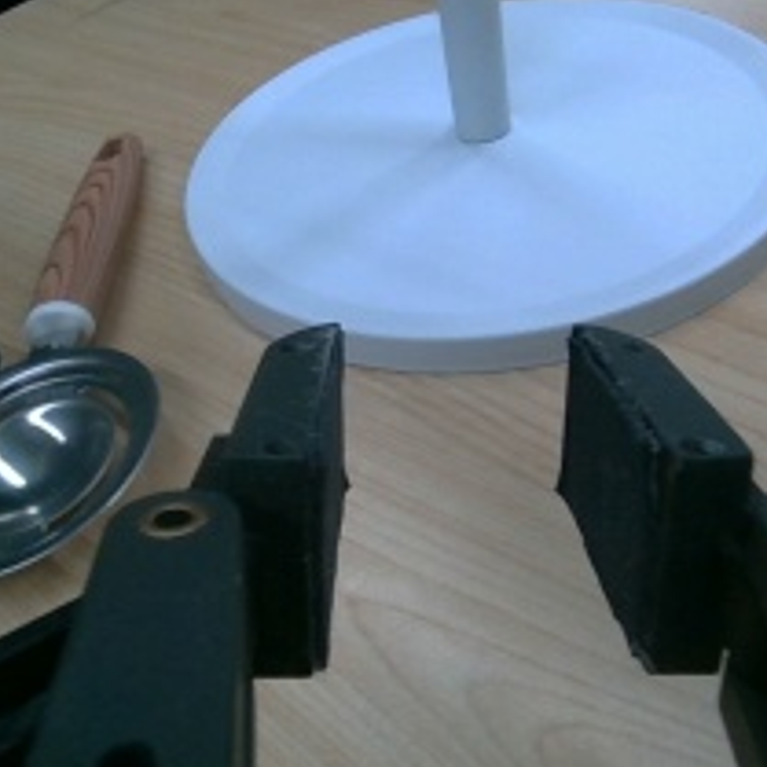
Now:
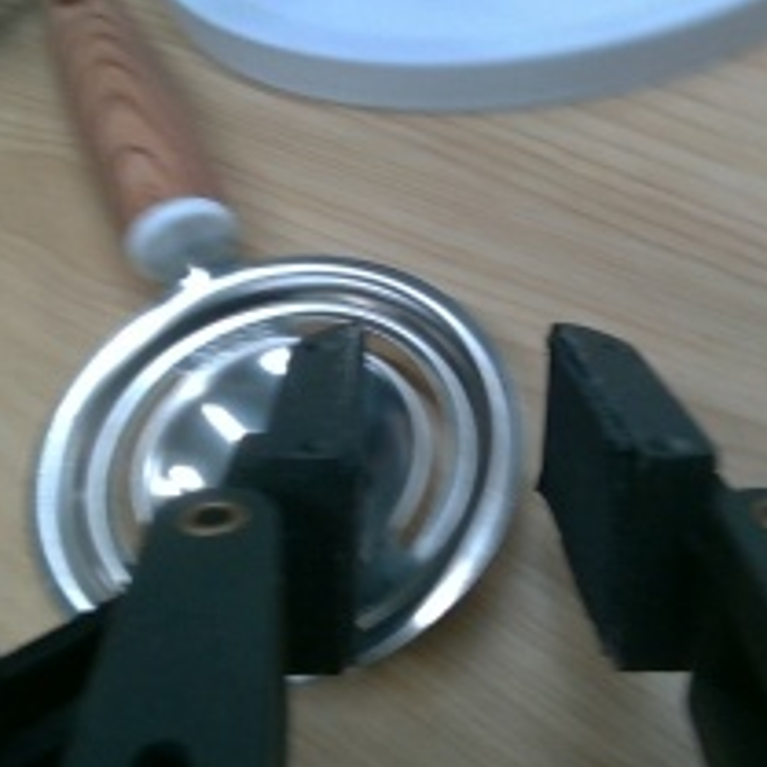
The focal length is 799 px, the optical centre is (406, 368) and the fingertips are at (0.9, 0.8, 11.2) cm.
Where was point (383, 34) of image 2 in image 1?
[373, 307]
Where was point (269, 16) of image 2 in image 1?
[282, 284]
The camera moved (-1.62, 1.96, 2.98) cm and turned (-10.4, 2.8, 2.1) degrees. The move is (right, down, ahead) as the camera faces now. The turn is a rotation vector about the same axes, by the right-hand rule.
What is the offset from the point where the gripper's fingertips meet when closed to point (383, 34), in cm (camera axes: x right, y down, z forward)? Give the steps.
In image 1: (373, 307)
Lens distortion: small
Without the rotation = (373, 307) rotated by (10.4, -2.8, -2.1) degrees = (327, 159)
Disparity in y = 159 − 34 = 125 px
Pixels from centre = 159 − 368 = -209 px
Depth = (focal length × move down − pixels from centre × move ahead) ÷ disparity = (799 × 1.96 − (-209) × 2.98) ÷ 125 = (1566.04 − (-622.82)) ÷ 125 = 2188.86 ÷ 125 = 17.5 cm
Right of the camera = (x − centre x) × depth ÷ focal length = (383 − 406) × 17.5 ÷ 799 = -0.5 cm
Down from the camera = (y − centre y) × depth ÷ focal length = (34 − 368) × 17.5 ÷ 799 = -7.3 cm
From the fingertips = (right, down, depth) − fingertips = (-0.5, -7.3, 17.5) − (0.9, 0.8, 11.2) = (-1.4, -8.1, 6.3) cm
Would the fingertips close on that exact spot? no
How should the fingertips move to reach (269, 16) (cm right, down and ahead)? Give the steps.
In image 1: (282, 284)
Lens distortion: small
Without the rotation = (282, 284) rotated by (10.4, -2.8, -2.1) degrees = (230, 137)
Disparity in y = 137 − 16 = 121 px
Pixels from centre = 137 − 368 = -231 px
Depth = (focal length × move down − pixels from centre × move ahead) ÷ disparity = (799 × 1.96 − (-231) × 2.98) ÷ 121 = (1566.04 − (-688.38)) ÷ 121 = 2254.42 ÷ 121 = 18.6 cm
Right of the camera = (x − centre x) × depth ÷ focal length = (269 − 406) × 18.6 ÷ 799 = -3.2 cm
Down from the camera = (y − centre y) × depth ÷ focal length = (16 − 368) × 18.6 ÷ 799 = -8.2 cm
From the fingertips = (right, down, depth) − fingertips = (-3.2, -8.2, 18.6) − (0.9, 0.8, 11.2) = (-4.1, -9.0, 7.4) cm
Would the fingertips close on that exact spot? no
